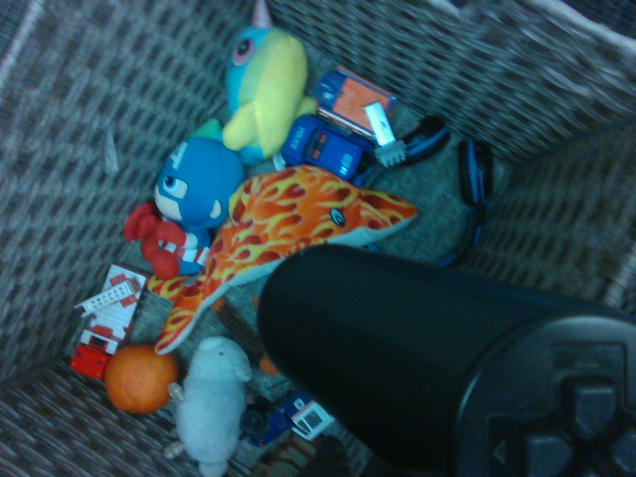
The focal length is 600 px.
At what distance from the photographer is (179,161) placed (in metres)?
0.605

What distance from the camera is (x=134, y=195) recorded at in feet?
2.067

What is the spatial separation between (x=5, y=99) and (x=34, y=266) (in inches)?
7.61

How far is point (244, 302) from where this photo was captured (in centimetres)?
69.2

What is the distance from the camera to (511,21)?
0.386 meters

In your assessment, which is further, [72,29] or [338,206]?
[338,206]

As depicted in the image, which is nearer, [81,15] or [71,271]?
[81,15]

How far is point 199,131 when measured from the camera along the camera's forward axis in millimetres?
651

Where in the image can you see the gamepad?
(427, 369)

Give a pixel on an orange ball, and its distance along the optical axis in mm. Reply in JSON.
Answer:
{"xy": [140, 378], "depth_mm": 641}

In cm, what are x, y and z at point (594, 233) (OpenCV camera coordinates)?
(18.8, 0.1, 41.6)

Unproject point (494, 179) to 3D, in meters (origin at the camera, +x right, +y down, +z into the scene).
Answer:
(0.186, -0.056, 0.645)

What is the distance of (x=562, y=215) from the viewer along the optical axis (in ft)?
1.552

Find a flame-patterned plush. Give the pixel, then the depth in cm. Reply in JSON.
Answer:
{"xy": [289, 224], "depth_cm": 60.4}

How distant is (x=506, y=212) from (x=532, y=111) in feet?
0.440

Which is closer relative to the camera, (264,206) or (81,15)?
(81,15)

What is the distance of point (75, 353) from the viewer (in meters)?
0.688

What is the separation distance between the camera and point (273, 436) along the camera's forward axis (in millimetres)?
658

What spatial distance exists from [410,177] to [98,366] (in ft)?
1.335

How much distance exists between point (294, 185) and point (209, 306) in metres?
0.199
